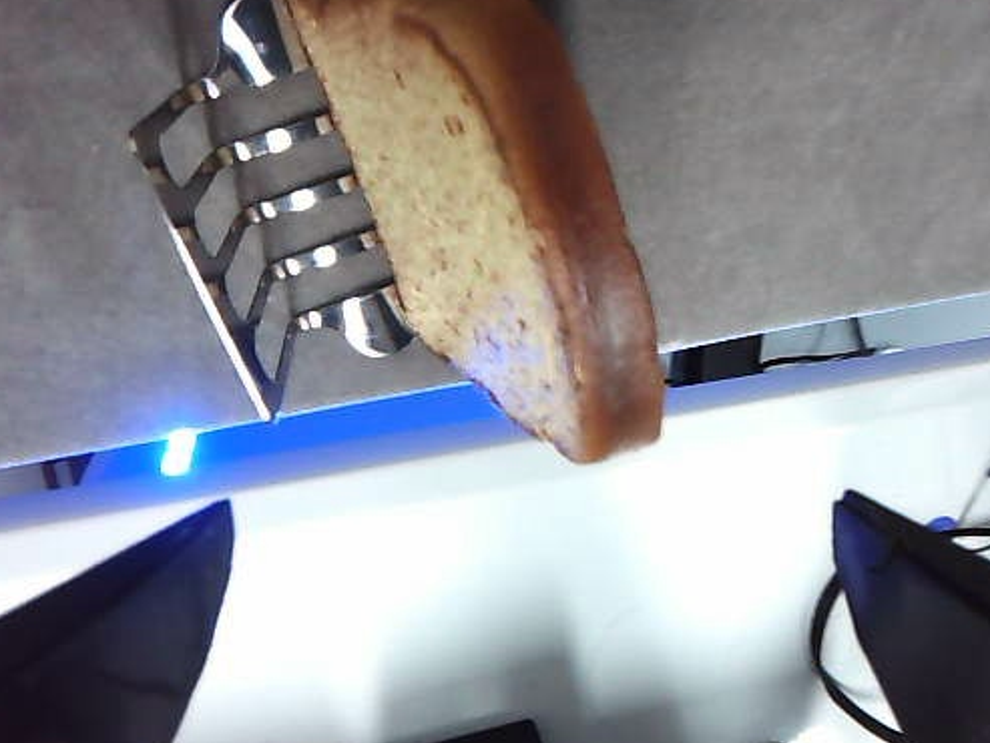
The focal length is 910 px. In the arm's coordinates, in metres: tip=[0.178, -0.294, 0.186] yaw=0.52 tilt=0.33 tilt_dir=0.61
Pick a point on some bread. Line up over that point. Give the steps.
Bread: pixel (456, 99)
Spot straight below the gripper: (360, 257)
Offset right in the picture ≈ 0.003 m
Offset up in the picture ≈ 0.057 m
Picture right, in the arm's axes = (cos(yaw), sin(yaw)) = (cos(0.52), sin(0.52)) = (0.868, 0.497)
Picture up, in the arm's axes = (-sin(yaw), cos(yaw)) = (-0.497, 0.868)
Move = offset right × picture right + offset up × picture up = 0.003 × (0.868, 0.497) + 0.057 × (-0.497, 0.868) = (-0.026, 0.051) m
Target = tip + move = (0.178, -0.294) + (-0.026, 0.051) = (0.152, -0.243) m
Distance to move = √((-0.026)² + 0.051²) = 0.057 m
Lined up before the move (within 0.02 m)? 0.057 ≥ 0.02, so no
